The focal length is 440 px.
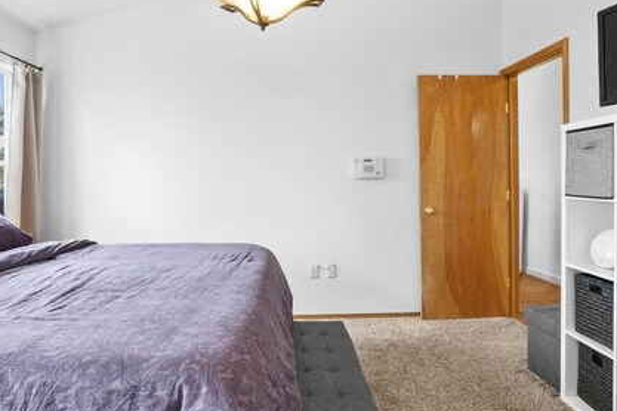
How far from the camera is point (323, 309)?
3815 millimetres

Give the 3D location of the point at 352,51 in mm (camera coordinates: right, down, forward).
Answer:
(380, -1336, 3686)

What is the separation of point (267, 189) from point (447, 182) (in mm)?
1526

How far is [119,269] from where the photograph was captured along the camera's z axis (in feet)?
6.61

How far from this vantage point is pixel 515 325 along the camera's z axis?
3560 mm

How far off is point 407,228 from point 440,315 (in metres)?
0.76

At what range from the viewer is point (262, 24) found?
77.6 inches

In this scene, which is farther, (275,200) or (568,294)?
(275,200)

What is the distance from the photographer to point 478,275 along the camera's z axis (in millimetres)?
3736

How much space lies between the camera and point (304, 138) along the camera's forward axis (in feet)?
12.2

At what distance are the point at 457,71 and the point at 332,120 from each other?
1149 millimetres

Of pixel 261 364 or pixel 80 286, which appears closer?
pixel 261 364

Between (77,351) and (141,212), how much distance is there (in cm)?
292

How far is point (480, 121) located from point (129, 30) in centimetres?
314

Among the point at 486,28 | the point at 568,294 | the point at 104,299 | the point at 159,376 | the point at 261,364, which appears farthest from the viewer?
the point at 486,28

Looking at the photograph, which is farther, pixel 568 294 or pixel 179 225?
pixel 179 225

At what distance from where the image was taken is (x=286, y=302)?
2.30m

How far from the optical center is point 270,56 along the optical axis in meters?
3.69

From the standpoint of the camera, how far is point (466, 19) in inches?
145

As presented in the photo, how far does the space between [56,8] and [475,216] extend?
3906 mm

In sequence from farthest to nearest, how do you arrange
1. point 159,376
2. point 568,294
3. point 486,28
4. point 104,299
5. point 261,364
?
point 486,28
point 568,294
point 104,299
point 261,364
point 159,376

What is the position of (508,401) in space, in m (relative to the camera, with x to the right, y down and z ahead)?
(1.04, 1.01, 2.38)

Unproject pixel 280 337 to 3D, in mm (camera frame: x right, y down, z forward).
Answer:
(-105, 483, 1633)
